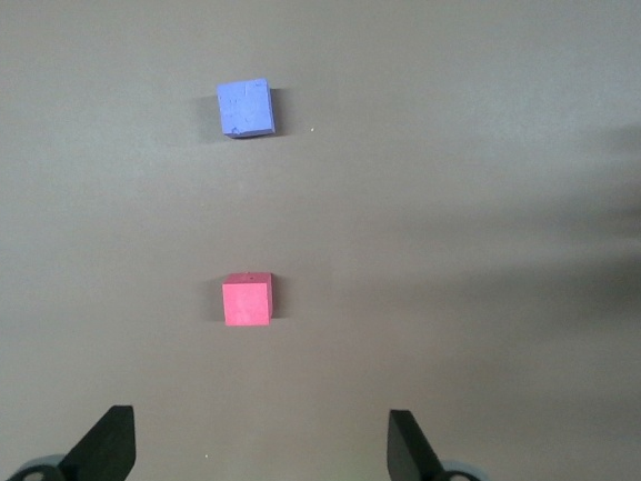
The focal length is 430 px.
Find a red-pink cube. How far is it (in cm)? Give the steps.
Pixel: (247, 300)
Opposite edges: (222, 299), (272, 299)
Size in the image = 272 − 222 = 50 px
Actual size ≈ 6.7 cm
Distance from the camera = focal length × actual size / size in the image = 430 × 6.7 / 50 = 57.6 cm
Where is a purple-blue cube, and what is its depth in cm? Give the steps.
Pixel: (244, 108)
Opposite edges: (242, 82), (249, 137)
Size in the image = √((249 − 242)² + (137 − 82)²) = 55 px
Actual size ≈ 6.5 cm
Distance from the camera = focal length × actual size / size in the image = 430 × 6.5 / 55 = 50.8 cm
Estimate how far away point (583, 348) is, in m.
0.633
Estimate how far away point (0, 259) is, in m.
0.637
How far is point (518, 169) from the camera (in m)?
0.582
